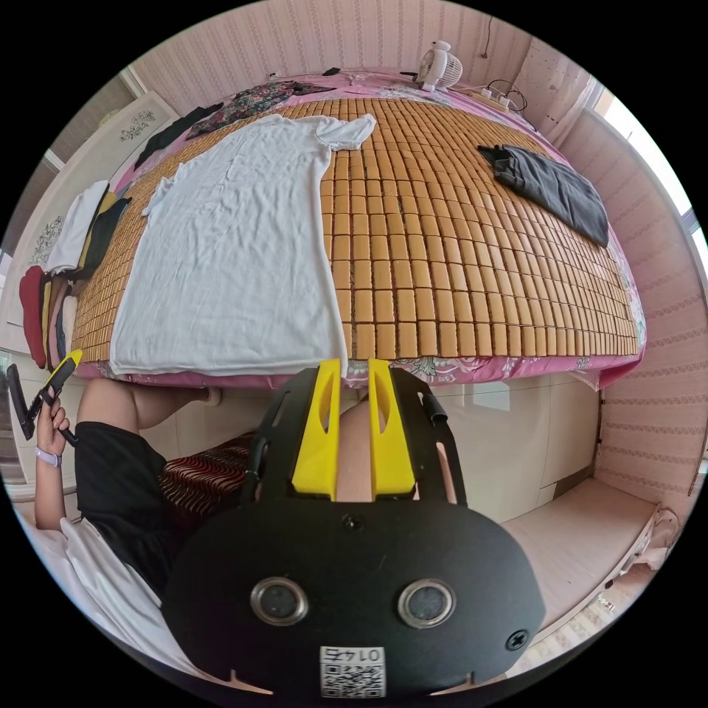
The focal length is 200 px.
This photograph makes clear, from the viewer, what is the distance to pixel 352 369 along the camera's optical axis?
0.239m

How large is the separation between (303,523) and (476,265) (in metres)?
0.313

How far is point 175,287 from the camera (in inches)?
9.86

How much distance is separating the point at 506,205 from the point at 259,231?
0.421m

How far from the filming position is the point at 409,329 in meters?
0.229

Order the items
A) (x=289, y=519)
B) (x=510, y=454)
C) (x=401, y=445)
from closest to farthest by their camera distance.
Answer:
1. (x=289, y=519)
2. (x=401, y=445)
3. (x=510, y=454)

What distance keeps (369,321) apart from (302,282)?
9.8 cm

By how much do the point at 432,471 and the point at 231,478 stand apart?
40.4 centimetres

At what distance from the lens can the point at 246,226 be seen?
0.256m

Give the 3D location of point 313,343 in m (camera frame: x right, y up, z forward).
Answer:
(-0.047, 0.020, 0.232)

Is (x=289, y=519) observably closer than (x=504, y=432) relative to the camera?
Yes

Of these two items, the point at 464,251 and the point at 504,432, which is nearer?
the point at 464,251

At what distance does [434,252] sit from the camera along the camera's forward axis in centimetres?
23.7

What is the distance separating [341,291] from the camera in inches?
9.38

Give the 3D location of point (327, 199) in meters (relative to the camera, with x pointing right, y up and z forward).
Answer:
(-0.041, 0.245, 0.254)

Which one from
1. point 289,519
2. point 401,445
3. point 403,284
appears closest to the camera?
point 289,519

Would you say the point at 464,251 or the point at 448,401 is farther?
the point at 448,401

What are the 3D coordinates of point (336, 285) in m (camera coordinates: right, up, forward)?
(-0.021, 0.091, 0.239)

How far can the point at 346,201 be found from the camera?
253 mm

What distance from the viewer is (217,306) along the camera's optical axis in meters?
0.244

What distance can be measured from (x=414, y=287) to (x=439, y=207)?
0.503 ft

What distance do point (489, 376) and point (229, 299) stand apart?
375 millimetres

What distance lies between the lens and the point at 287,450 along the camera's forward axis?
0.067m
